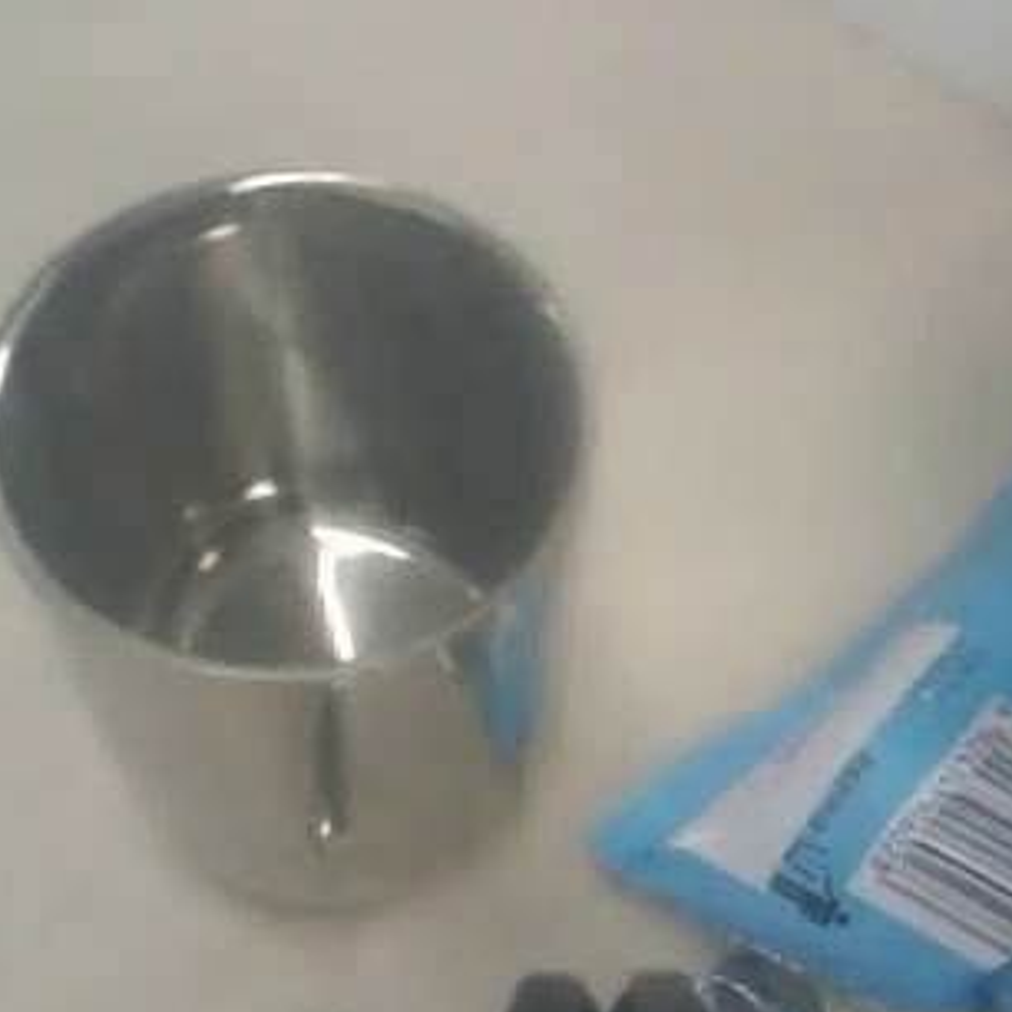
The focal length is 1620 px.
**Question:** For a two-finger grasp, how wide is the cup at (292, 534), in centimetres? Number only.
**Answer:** 6.2

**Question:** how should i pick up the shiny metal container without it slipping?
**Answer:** grip it firmly by its sides and keep it upright, since the smooth metal could slip.

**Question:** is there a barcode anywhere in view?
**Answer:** yes, there is

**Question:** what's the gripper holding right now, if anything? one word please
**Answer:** nothing

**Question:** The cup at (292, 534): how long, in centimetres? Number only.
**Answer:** 9.4

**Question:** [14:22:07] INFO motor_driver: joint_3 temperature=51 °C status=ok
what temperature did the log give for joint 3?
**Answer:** 51 °c

